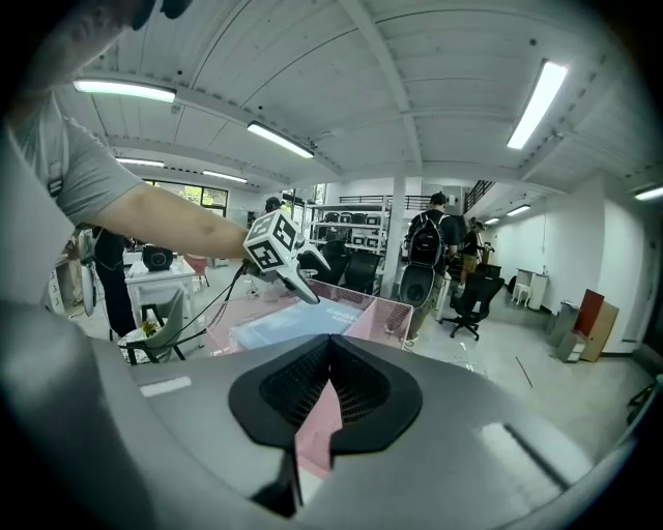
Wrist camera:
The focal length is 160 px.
<question>How far is the surface at column 463, row 362 from where the picture was taken (metres)?</question>
<answer>1.25</answer>
<question>Along the camera's optical axis, how much farther is the surface at column 457, row 168 than the surface at column 299, row 113 (metres)?</question>
<answer>0.51</answer>
<question>What's the camera's distance to the surface at column 196, row 185 (metres)?</question>
<answer>4.22</answer>
<question>So how far away from us is the surface at column 379, row 213 in this picture (metres)?</question>
<answer>2.99</answer>
<question>I'd like the distance from the camera to the surface at column 243, row 147. Answer in metres.</question>
<answer>2.74</answer>
